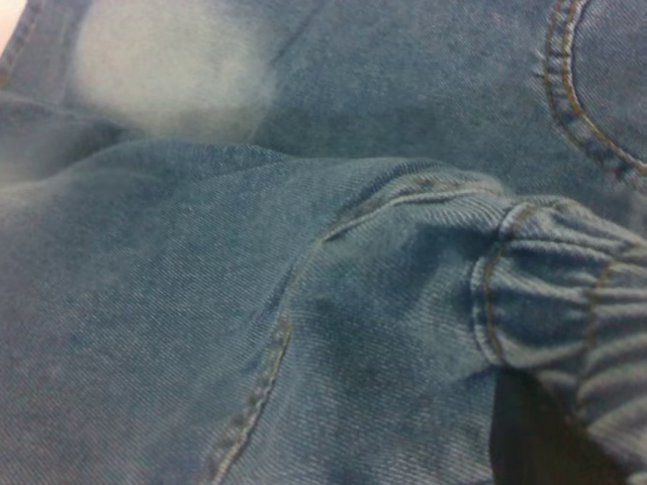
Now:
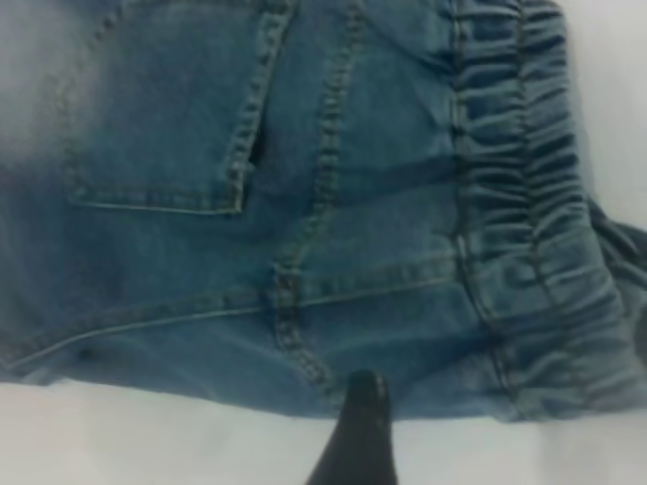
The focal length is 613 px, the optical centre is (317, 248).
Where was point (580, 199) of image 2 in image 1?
out of view
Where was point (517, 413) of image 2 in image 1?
out of view
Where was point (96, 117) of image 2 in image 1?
out of view
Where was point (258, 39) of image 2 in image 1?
out of view
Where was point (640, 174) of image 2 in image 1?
out of view
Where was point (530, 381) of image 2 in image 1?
out of view
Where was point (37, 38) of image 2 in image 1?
out of view
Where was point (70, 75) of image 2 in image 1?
out of view
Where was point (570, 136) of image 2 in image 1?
out of view
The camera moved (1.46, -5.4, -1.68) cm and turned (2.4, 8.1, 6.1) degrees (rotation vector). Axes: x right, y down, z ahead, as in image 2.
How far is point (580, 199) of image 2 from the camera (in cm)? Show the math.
Same point in image 1: out of view, so can't triangulate
Depth by eye ≈ 21.1 cm
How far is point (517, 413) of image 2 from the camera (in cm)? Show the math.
Same point in image 1: out of view, so can't triangulate
Depth by eye ≈ 21.2 cm
